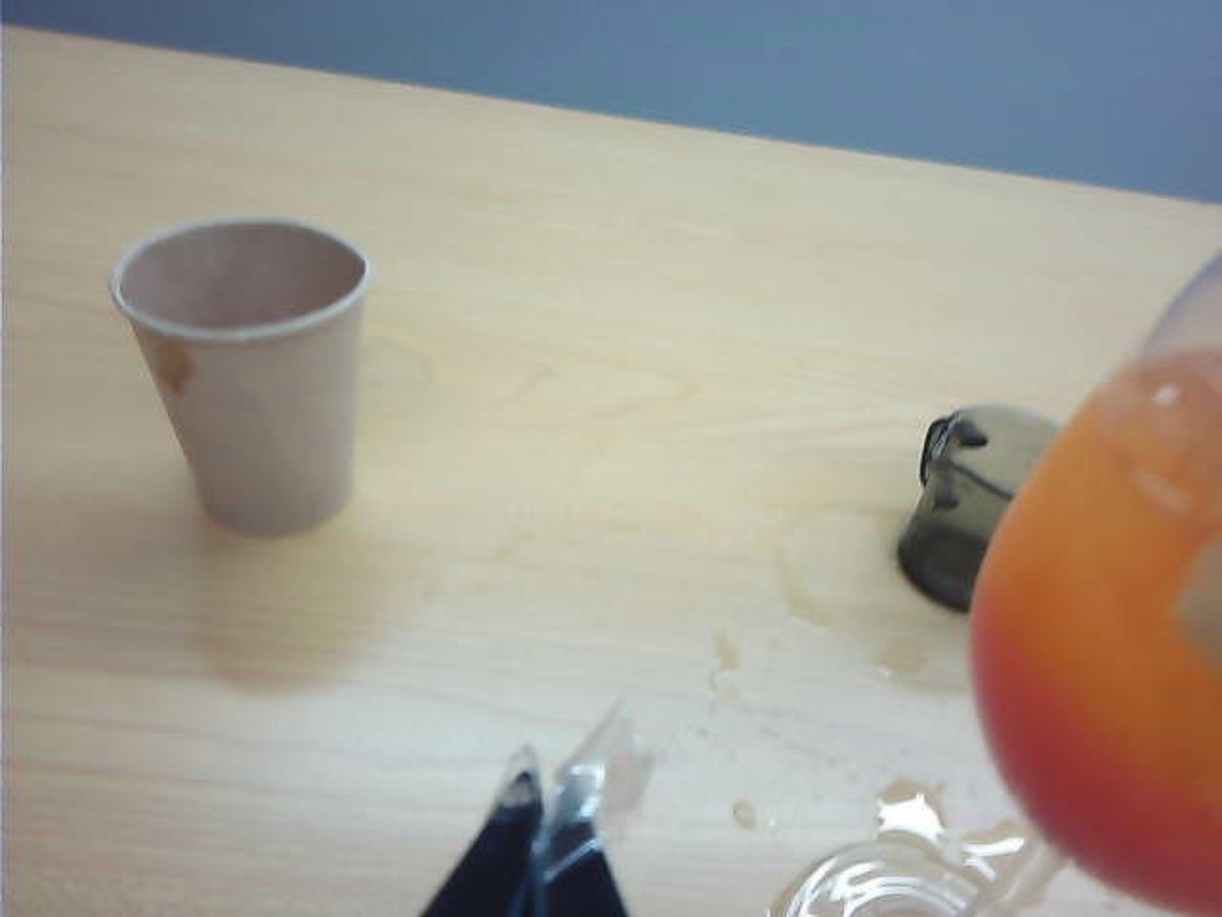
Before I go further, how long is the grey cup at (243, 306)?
106mm
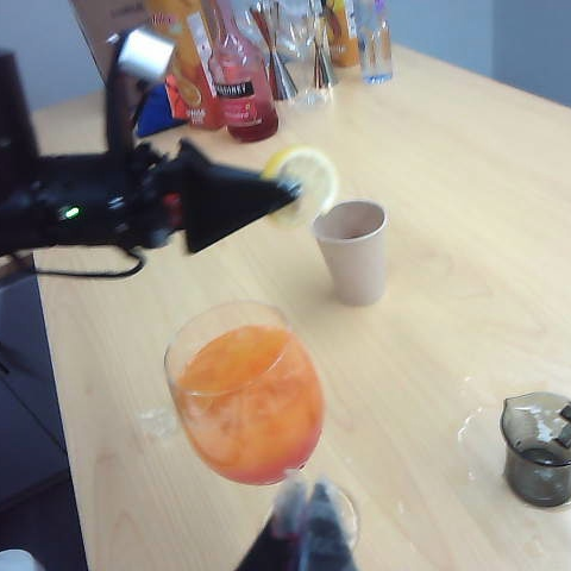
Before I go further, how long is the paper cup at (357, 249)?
107mm
